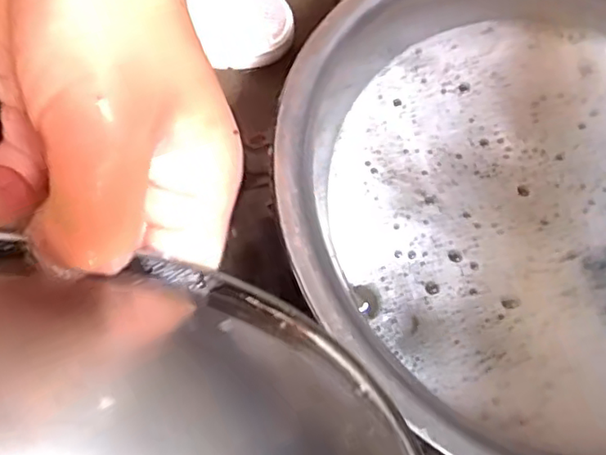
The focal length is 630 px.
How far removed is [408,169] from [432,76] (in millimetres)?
74

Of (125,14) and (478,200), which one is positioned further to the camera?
(478,200)

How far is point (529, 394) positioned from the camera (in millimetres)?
325

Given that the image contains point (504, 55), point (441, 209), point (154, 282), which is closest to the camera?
point (154, 282)

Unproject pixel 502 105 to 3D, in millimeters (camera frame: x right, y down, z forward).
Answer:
(135, -82, 407)

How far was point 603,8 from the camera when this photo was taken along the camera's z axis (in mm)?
431

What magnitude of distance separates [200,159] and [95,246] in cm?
3.7

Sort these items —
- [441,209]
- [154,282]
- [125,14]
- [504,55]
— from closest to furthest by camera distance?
[125,14]
[154,282]
[441,209]
[504,55]

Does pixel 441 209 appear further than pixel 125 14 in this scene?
Yes

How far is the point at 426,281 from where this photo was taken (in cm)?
35.6

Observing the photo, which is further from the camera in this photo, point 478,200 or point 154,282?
point 478,200

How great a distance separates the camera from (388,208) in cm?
37.2

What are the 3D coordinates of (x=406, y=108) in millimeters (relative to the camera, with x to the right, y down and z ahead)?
(69, -78, 404)

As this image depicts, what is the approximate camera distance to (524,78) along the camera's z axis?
0.42 m

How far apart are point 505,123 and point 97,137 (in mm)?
311

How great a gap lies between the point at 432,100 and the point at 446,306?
0.14 meters

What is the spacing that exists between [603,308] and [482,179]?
0.337 feet

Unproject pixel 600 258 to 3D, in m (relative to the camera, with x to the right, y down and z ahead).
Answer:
(0.177, 0.018, 0.359)

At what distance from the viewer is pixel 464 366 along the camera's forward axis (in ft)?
1.10

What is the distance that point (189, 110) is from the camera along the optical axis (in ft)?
0.55

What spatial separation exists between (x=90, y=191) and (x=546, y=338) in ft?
0.88

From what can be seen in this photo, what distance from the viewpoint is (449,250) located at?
1.191ft

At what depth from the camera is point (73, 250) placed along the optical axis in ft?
0.51
